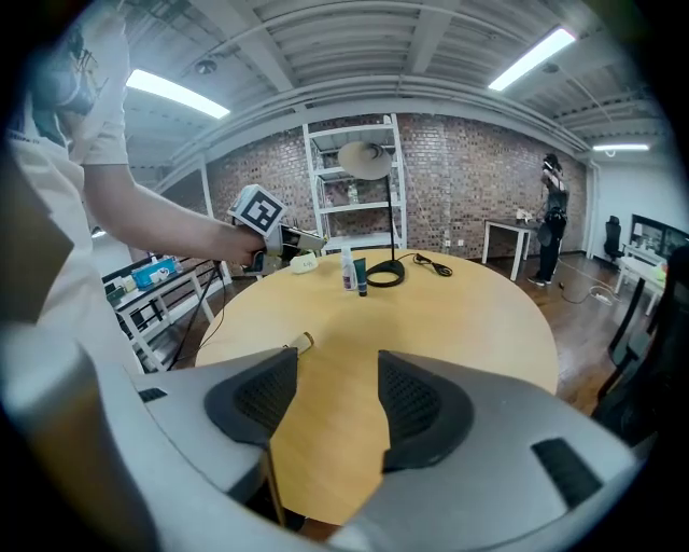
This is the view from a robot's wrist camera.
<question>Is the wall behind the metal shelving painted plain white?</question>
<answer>No, it's brick.</answer>
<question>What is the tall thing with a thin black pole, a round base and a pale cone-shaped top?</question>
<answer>It is a desk lamp.</answer>
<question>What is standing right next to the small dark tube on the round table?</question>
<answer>A white bottle is standing right next to the dark tube.</answer>
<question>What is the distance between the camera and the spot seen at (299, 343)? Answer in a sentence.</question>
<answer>It's 0.9 ft away.</answer>
